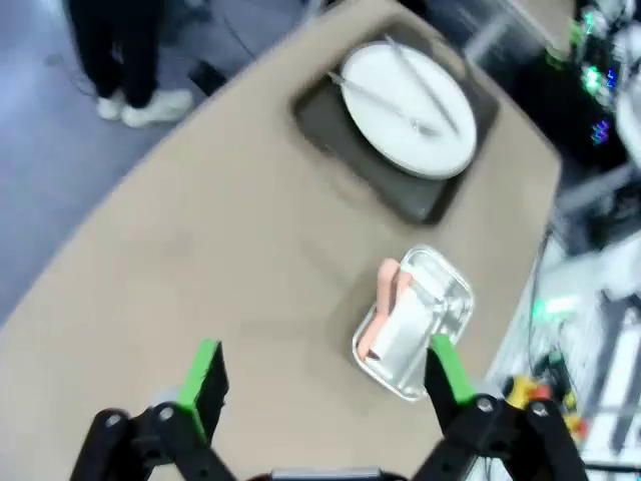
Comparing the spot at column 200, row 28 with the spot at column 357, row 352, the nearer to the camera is the spot at column 357, row 352.
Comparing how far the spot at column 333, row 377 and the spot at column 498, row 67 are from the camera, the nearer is the spot at column 333, row 377.
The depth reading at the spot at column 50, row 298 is 36.8 cm.
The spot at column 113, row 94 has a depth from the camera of 119.3 cm.
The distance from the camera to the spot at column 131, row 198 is 43.3 cm.
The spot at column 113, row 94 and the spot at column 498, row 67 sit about 235.5 cm from each other.
